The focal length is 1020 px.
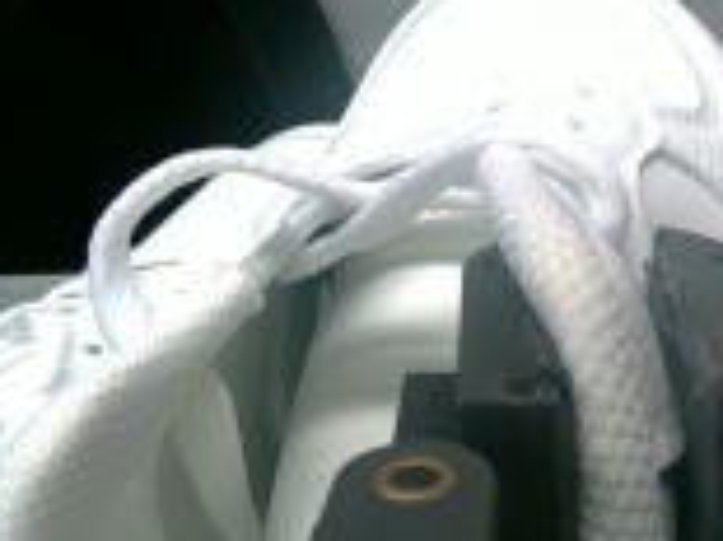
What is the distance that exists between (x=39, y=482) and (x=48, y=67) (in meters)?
1.409

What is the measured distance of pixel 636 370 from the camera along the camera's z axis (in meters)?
0.086

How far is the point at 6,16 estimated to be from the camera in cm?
137.4

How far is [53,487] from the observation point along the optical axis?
0.096 metres

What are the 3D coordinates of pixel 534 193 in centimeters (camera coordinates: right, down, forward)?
(1.8, -0.8, 10.3)

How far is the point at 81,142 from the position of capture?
151.8 centimetres

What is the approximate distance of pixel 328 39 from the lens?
1.811 m

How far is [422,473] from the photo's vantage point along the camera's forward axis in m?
0.075

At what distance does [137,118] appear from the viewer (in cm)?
152.7

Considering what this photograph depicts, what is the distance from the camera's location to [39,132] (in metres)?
1.468

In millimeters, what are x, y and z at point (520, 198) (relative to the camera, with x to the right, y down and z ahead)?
(16, -7, 102)

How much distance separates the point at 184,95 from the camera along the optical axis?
58.08 inches

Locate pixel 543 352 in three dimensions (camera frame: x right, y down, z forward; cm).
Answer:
(1.6, 0.7, 8.7)
